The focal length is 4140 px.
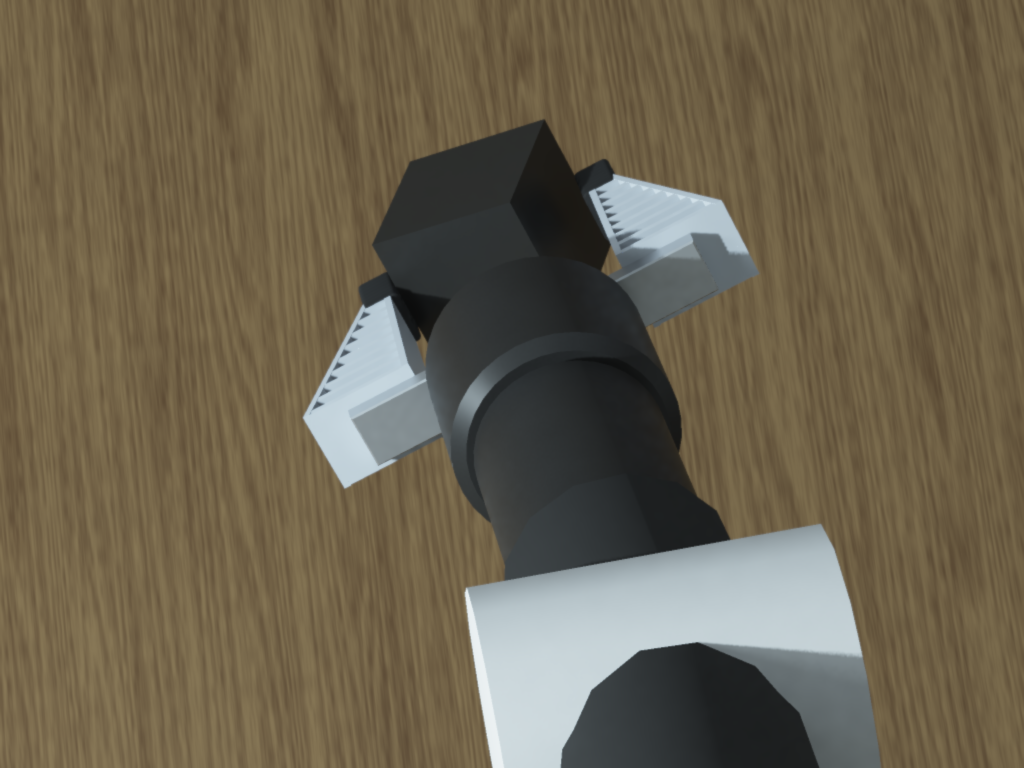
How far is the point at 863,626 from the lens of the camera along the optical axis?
2.251 metres

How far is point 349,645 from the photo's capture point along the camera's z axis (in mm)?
2252

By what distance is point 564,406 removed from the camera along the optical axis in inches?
42.26

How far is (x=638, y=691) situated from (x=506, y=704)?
3.3 cm

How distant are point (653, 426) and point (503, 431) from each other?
4.0cm

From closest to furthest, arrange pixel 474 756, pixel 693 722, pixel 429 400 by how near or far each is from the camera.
pixel 693 722 < pixel 429 400 < pixel 474 756

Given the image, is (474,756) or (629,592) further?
(474,756)

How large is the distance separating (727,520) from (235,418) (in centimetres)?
27.8

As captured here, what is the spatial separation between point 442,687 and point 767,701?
1325 mm

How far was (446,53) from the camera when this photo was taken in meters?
2.377

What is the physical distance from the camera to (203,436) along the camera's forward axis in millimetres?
2296

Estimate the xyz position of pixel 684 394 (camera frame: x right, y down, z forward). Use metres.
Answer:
(0.096, 0.006, 2.301)

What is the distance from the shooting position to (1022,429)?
229.1cm

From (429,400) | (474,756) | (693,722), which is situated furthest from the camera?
(474,756)

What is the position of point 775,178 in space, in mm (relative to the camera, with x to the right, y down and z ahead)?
(149, -116, 2346)

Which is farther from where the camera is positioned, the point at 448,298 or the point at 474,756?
the point at 474,756

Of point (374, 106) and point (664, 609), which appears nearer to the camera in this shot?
point (664, 609)

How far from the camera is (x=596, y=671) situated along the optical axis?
0.942 m

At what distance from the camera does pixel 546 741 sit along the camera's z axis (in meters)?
0.937

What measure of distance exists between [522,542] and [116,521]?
1272 mm

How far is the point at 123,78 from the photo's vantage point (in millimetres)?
2374

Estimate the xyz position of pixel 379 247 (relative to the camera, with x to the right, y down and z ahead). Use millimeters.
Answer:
(-39, -40, 1216)

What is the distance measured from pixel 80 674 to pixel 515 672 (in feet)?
4.363
